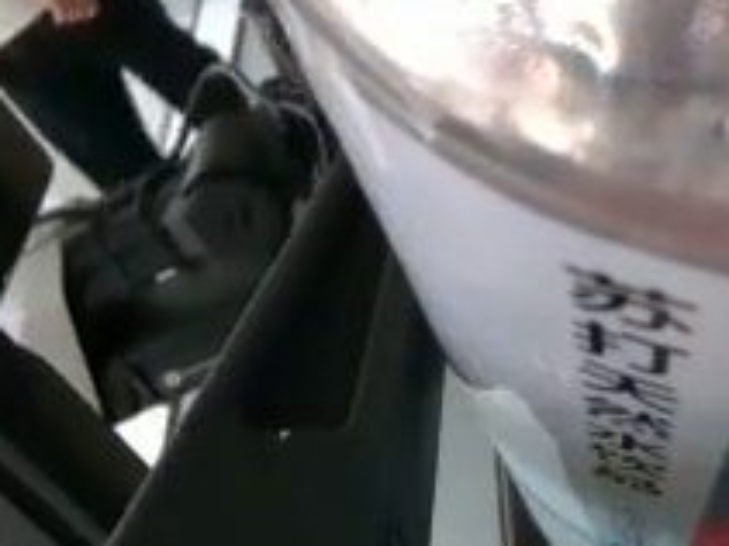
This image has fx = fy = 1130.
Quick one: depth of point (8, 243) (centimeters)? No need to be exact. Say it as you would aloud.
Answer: Twenty-seven centimetres.
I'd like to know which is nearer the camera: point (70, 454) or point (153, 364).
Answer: Point (70, 454).
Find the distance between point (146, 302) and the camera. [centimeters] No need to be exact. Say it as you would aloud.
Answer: Sixty-nine centimetres.
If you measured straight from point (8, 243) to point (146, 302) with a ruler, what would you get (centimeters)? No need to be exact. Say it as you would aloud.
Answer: Forty-two centimetres.
